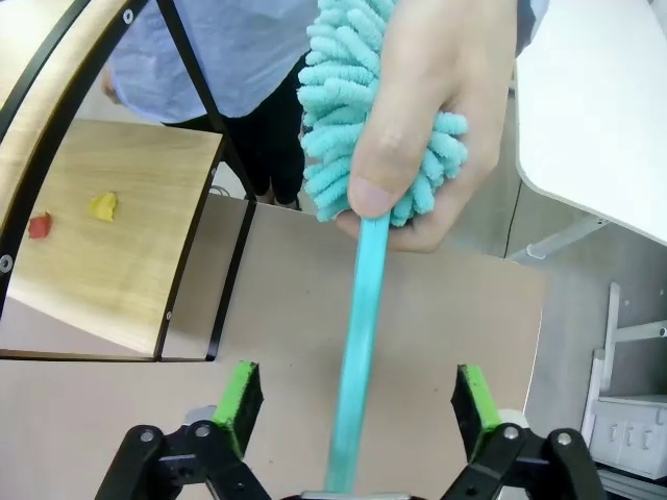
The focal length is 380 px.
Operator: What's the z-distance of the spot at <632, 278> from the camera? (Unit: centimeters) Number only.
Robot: 139.2
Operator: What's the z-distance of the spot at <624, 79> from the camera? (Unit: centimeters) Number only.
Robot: 57.2
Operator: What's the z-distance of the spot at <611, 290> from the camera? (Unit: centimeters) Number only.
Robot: 134.9
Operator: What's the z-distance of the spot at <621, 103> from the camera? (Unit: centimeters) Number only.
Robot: 55.1
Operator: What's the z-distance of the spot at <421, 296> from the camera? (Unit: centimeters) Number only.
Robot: 44.5
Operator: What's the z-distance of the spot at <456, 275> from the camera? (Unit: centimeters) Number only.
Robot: 45.1
